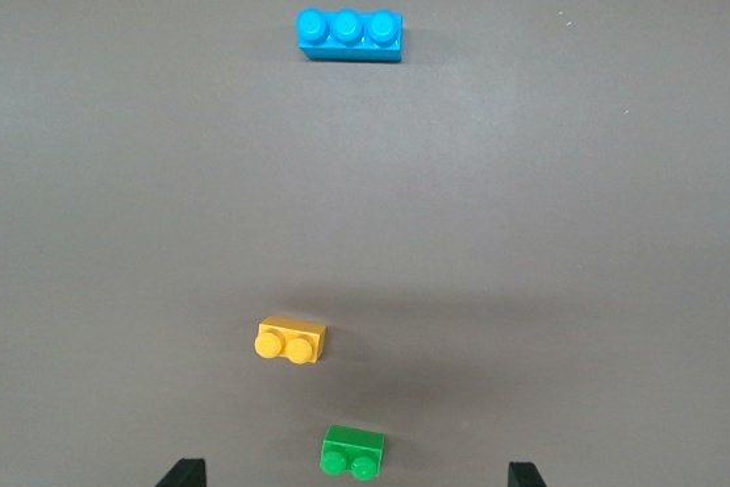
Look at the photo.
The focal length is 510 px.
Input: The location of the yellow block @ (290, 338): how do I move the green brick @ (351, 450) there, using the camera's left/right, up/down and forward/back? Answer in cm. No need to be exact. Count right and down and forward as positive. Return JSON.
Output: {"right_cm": -6, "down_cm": -12, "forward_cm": -2}
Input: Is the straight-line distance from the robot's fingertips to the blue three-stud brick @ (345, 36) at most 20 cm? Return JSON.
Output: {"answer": false}
